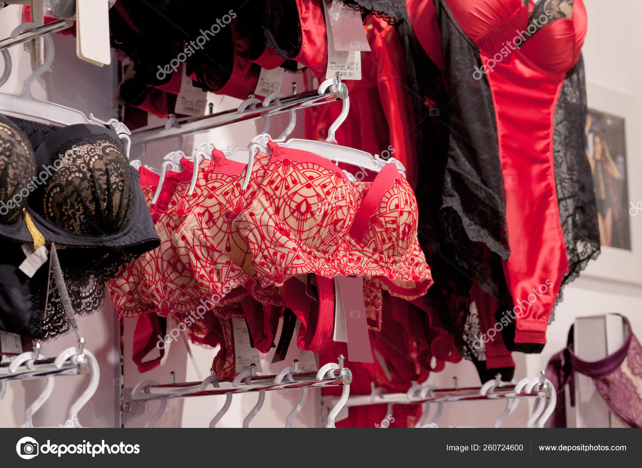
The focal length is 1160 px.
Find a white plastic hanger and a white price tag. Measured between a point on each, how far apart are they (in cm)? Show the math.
White plastic hanger: pixel (324, 146), depth ≈ 174.4 cm
White price tag: pixel (339, 316), depth ≈ 169.3 cm
Offset across the image ≈ 25.2 cm
Depth offset = 174.4 − 169.3 = 5.1 cm
Straight-line distance = √(offset across the image² + depth offset²) = √(25.2² + 5.1²) = 25.7 cm
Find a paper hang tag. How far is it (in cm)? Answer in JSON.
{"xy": [355, 318], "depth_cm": 169.9}
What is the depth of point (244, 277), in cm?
162.3
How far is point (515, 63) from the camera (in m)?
2.020
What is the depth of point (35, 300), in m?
1.437
